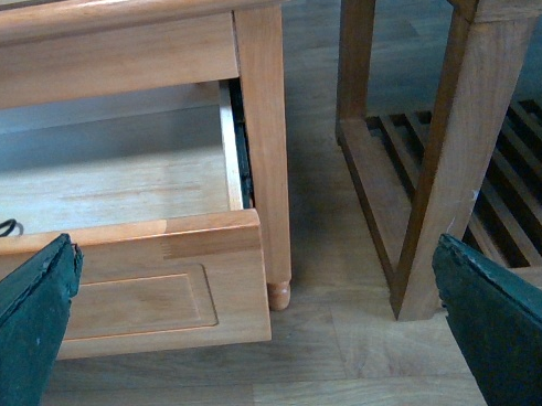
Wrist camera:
**The stand at pixel column 474, row 41 — how far ahead of the fingertips along the approach axis, in inches?**
10.0 inches along the approach axis.

**does the gripper need to shift right to line up with the stand at pixel column 474, row 41
Reply YES or NO.**
YES.

